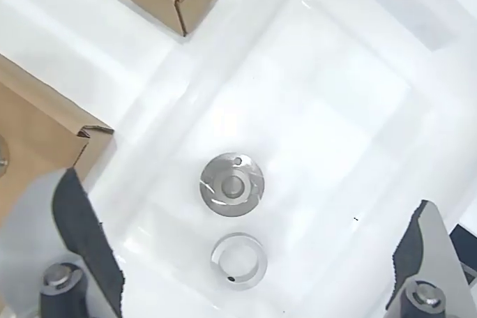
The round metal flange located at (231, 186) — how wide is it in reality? About 5.5 cm.
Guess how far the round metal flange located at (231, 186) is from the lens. About 27.8 cm.
